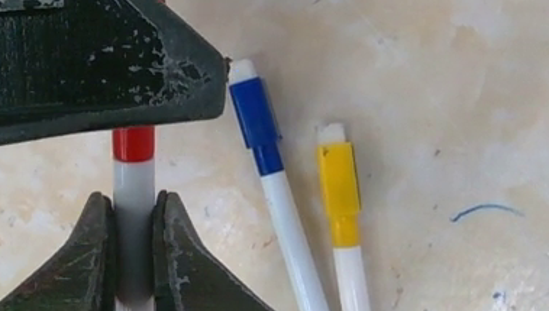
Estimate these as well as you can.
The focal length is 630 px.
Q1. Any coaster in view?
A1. no

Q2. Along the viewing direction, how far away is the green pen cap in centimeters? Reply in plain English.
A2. I don't see a green pen cap.

